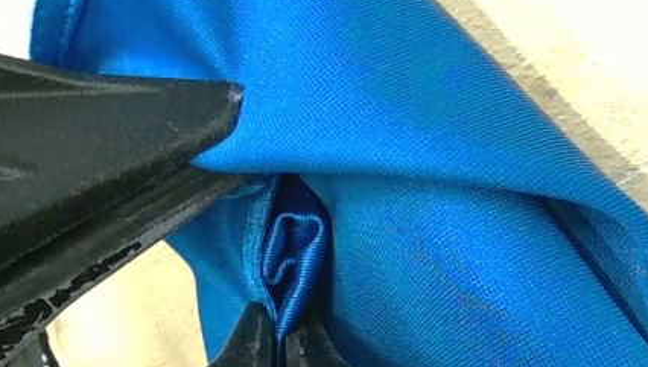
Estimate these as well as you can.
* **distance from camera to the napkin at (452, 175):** 100 millimeters.
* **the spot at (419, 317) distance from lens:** 116 millimeters.
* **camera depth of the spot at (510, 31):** 110 millimeters.
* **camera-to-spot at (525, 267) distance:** 102 millimeters.
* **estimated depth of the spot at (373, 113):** 104 millimeters.
